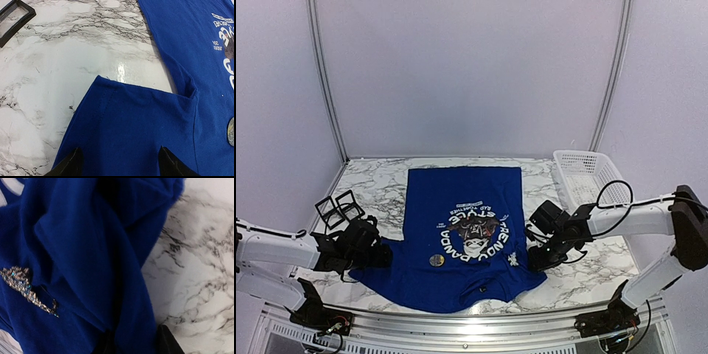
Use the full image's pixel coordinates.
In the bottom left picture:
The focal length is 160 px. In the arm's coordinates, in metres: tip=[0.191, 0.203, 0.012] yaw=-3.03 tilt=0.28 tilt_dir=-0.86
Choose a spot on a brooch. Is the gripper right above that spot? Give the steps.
Brooch: at (25, 289)
Where the gripper would land: (135, 335)
Gap right in the image ≈ -0.081 m
Gap up in the image ≈ 0.026 m
Image right, in the arm's axes = (cos(yaw), sin(yaw)) = (cos(-3.03), sin(-3.03)) = (-0.994, -0.111)
Image up, in the arm's axes = (-sin(yaw), cos(yaw)) = (0.111, -0.994)
Move = gap right · image right + gap up · image up = -0.081 · (-0.994, -0.111) + 0.026 · (0.111, -0.994) = (0.083, -0.017) m
New position = tip + move = (0.191, 0.203) + (0.083, -0.017) = (0.274, 0.186) m
Length of the move = √(0.083² + (-0.017)²) = 0.085 m
Lined up (within 0.02 m)? 0.085 ≥ 0.02, so no
